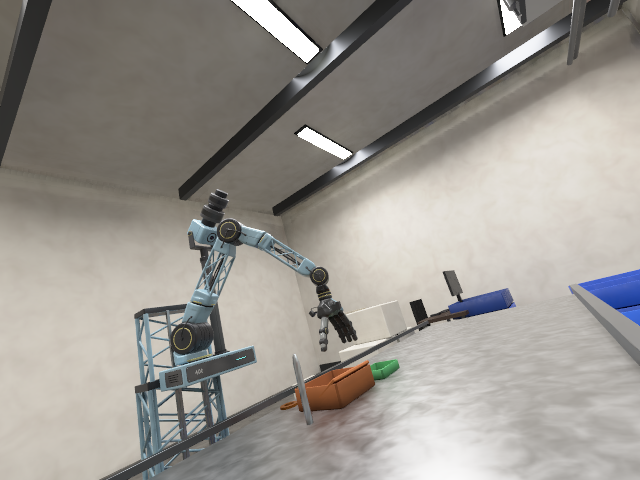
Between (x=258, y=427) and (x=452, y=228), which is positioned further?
(x=452, y=228)

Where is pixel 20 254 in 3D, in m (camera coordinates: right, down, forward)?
(-4.113, 0.199, 4.045)

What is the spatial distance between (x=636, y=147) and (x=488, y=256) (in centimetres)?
252.3

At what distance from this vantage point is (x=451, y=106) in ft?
16.344

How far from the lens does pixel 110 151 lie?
450.1cm

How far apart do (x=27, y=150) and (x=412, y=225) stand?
649.0cm

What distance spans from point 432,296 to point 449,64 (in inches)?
163.00

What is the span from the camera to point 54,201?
4574 mm

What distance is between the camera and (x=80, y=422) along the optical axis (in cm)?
387.3

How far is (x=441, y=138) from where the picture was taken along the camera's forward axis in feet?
19.826

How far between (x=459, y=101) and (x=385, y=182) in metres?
2.243

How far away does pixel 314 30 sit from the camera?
3.540 m

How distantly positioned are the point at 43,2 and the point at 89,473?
5100mm

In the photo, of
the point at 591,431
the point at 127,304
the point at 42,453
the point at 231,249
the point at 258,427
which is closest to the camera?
the point at 591,431

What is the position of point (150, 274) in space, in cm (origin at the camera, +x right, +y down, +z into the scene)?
(-302.6, 61.6, 525.8)

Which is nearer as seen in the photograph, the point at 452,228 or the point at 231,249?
the point at 231,249

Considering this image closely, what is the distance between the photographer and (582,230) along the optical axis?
182.68 inches

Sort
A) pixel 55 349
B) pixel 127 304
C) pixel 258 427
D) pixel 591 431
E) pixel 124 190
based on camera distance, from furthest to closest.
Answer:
1. pixel 124 190
2. pixel 127 304
3. pixel 55 349
4. pixel 258 427
5. pixel 591 431

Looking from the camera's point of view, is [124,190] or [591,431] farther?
[124,190]

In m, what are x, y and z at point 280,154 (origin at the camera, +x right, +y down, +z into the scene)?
(-0.772, -1.671, 5.757)

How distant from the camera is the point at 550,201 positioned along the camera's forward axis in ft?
16.092

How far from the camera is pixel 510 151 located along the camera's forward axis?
5.294 meters

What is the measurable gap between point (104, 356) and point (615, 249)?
7741mm
